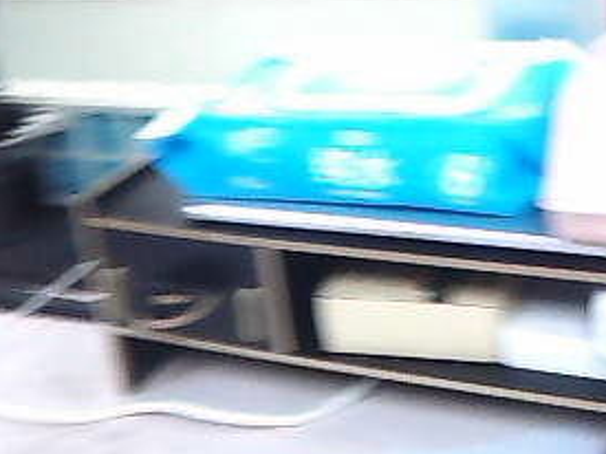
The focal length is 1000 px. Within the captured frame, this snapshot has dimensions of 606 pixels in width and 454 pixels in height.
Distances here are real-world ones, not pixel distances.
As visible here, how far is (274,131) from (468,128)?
0.307 feet

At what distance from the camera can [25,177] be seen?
0.813 m

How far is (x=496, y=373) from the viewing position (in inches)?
18.47

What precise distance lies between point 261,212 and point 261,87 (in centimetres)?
6.8

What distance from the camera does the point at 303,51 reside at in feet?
1.816

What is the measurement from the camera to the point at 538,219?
17.06 inches

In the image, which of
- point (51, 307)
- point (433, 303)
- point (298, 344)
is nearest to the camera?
point (433, 303)

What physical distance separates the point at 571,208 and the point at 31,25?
0.572m

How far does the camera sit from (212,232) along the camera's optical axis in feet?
1.627

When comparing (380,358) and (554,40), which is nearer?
(380,358)

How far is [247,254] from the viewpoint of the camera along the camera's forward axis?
1.618ft

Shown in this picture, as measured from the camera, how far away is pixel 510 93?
45.6 cm

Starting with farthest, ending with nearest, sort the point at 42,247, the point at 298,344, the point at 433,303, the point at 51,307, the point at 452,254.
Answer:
the point at 42,247, the point at 51,307, the point at 298,344, the point at 433,303, the point at 452,254

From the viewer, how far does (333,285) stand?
49.8cm

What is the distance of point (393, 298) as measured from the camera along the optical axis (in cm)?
47.8

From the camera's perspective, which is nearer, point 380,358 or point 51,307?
point 380,358

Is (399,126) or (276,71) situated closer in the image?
(399,126)

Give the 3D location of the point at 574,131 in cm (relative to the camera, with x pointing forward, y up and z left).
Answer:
(39.6, 3.8, -11.0)

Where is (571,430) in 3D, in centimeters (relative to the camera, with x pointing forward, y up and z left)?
(48.7, -10.0, -13.1)

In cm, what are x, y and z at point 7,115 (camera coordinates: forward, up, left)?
(79.5, 8.6, 22.3)

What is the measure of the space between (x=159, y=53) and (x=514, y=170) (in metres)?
0.418

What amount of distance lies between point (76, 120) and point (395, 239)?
393 millimetres

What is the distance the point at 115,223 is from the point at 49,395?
0.126 meters
